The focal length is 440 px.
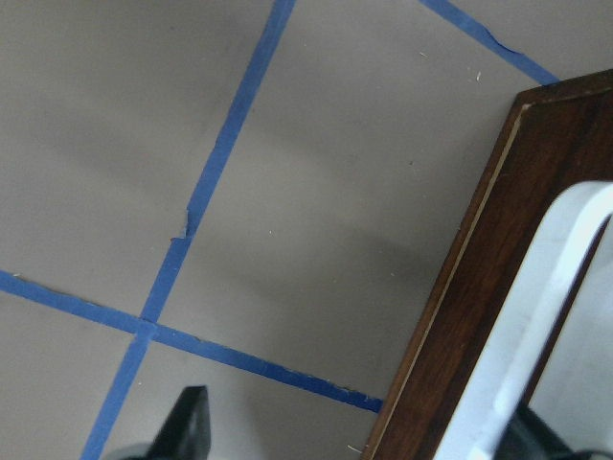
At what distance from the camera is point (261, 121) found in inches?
9.85

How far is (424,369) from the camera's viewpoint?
0.886ft

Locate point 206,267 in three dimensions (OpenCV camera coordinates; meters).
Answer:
(-0.060, 0.023, 0.253)

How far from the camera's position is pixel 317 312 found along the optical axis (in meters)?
0.275

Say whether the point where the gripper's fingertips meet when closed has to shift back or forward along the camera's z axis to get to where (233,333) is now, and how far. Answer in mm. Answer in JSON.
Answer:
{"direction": "forward", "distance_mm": 103}

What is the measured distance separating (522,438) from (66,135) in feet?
0.772

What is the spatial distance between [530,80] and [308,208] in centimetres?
17.1

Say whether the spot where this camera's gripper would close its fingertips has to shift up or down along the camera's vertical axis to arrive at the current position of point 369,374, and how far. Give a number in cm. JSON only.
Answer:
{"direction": "down", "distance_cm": 3.6}

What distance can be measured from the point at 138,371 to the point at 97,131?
0.439ft

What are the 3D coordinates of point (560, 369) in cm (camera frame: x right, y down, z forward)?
(9.7, 5.6, 17.2)

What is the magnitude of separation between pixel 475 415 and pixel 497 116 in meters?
0.210

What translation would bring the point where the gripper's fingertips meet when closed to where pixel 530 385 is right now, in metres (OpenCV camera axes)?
(0.079, 0.005, 0.021)

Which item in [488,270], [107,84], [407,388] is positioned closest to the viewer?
[107,84]

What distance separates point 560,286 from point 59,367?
0.806 ft

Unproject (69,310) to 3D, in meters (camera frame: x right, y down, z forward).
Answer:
(-0.130, 0.044, 0.237)

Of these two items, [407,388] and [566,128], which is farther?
[407,388]

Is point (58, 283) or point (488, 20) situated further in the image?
point (488, 20)

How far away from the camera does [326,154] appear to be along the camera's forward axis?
0.862 feet

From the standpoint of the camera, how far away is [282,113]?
9.95 inches

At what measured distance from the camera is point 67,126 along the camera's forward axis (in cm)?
22.5

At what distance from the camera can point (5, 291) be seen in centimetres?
22.8

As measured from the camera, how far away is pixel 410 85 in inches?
10.65

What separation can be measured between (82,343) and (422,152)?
0.227 meters

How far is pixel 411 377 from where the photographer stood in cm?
27.9

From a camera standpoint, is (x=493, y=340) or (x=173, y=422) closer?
(x=173, y=422)

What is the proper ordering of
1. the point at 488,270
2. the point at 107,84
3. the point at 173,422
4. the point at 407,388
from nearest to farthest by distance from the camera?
the point at 173,422 < the point at 107,84 < the point at 488,270 < the point at 407,388

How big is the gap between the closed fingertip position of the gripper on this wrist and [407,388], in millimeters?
134
